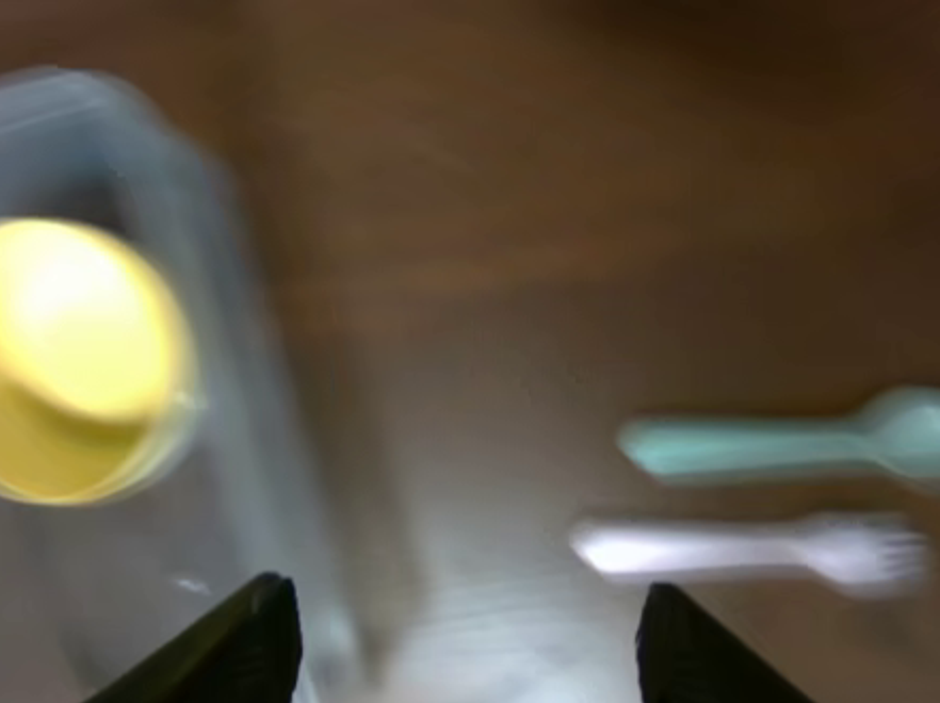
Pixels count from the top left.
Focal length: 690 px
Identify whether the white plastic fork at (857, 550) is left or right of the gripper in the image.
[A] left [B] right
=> [B] right
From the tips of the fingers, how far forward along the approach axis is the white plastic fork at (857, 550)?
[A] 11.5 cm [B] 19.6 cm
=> [B] 19.6 cm
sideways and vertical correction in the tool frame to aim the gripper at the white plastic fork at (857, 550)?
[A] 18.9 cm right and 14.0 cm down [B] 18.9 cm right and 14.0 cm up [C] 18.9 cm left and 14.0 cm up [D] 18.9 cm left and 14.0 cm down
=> [A] 18.9 cm right and 14.0 cm down
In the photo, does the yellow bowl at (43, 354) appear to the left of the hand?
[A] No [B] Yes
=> [B] Yes
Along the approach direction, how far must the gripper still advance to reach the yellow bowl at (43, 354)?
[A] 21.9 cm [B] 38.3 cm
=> [A] 21.9 cm
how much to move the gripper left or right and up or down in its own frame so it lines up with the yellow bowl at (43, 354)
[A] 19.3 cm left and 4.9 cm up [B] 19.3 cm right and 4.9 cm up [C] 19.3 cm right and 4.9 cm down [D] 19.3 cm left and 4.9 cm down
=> [D] 19.3 cm left and 4.9 cm down
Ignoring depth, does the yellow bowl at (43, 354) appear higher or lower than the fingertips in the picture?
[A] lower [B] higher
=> [B] higher
